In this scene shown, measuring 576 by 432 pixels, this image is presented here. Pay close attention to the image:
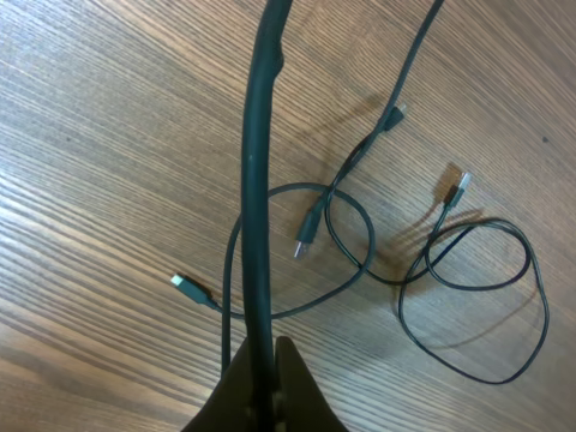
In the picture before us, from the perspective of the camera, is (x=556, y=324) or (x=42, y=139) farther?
(x=556, y=324)

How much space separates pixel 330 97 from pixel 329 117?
0.013 meters

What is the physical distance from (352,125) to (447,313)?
20.6 centimetres

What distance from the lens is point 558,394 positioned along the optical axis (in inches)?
17.69

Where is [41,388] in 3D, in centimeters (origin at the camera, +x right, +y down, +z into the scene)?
(-19.8, 13.8, 30.2)

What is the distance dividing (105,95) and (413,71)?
212 mm

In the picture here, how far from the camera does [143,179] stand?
10.41 inches

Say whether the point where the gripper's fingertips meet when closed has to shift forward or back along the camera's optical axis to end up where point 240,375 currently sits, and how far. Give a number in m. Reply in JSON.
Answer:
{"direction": "back", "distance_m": 0.024}

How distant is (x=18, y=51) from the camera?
0.223 metres

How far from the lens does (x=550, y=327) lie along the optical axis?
1.337 feet

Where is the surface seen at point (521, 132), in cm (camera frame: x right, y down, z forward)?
(18.8, -6.8, 32.0)

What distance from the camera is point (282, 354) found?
0.263 feet

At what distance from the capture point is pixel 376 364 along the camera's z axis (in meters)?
0.372

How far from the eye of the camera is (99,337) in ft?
0.978

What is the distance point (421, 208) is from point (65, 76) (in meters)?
0.274

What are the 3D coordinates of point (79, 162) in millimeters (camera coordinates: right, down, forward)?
(-138, -35, 251)

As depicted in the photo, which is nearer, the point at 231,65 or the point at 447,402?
the point at 231,65

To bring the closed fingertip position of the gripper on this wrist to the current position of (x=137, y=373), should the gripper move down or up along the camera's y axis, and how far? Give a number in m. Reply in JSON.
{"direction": "down", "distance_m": 0.097}

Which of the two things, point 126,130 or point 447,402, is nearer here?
point 126,130

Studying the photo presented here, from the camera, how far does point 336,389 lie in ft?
1.220

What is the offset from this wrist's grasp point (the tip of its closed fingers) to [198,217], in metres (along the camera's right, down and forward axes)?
(-0.061, -0.033, 0.188)

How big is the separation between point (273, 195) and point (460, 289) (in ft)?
0.667

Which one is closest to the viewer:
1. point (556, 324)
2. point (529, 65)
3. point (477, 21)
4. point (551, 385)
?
point (477, 21)

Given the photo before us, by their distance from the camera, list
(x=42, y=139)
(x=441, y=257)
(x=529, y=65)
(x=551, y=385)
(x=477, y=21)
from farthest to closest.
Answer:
(x=551, y=385), (x=441, y=257), (x=529, y=65), (x=477, y=21), (x=42, y=139)

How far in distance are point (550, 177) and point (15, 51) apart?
410mm

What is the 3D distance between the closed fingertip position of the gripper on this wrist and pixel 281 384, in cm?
2.7

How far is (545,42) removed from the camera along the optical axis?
29.8 cm
